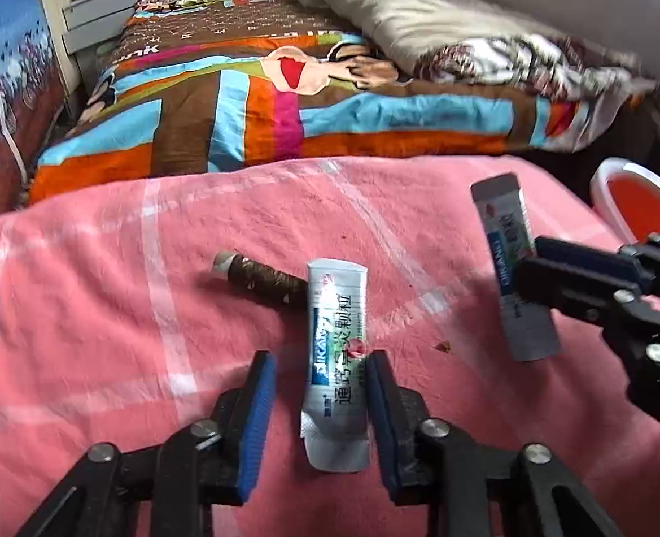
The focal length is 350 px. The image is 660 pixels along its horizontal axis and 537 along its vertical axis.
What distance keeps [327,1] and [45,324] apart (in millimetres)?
1272

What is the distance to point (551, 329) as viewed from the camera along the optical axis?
0.119 meters

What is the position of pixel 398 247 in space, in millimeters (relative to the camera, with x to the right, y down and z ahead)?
(31, -10, 157)

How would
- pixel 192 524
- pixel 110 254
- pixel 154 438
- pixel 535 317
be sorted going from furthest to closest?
pixel 110 254 > pixel 535 317 > pixel 154 438 > pixel 192 524

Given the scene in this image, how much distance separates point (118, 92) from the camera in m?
0.500

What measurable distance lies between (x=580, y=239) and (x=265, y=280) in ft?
0.612

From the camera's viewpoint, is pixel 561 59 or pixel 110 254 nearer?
pixel 110 254

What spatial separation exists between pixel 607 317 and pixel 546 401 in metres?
0.041

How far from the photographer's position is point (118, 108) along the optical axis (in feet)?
1.165

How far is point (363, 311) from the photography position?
124 millimetres

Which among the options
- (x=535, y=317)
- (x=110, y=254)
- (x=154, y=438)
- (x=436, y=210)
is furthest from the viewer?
(x=436, y=210)

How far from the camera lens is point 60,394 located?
3.96 inches

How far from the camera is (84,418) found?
0.318ft

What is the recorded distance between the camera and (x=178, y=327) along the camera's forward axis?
0.414ft

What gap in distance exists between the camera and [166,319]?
128 millimetres

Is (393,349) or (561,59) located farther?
(561,59)

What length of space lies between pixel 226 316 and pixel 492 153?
584 mm

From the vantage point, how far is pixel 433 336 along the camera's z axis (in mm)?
129

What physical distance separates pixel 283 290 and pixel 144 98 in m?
0.394

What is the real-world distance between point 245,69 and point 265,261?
16.37 inches

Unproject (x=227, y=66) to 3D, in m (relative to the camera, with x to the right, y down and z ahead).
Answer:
(-0.146, -0.293, 0.427)

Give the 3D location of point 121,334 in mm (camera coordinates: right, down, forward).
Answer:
(-84, 27, 121)

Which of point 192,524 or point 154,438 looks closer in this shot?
point 192,524
